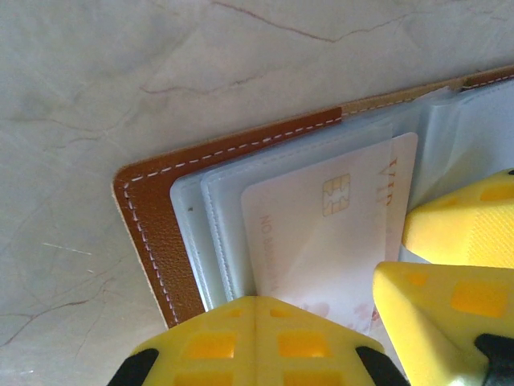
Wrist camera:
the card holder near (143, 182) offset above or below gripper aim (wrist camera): 4 cm up
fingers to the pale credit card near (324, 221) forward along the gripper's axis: 1 cm
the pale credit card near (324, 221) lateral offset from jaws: 2 cm right
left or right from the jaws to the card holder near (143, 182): Left
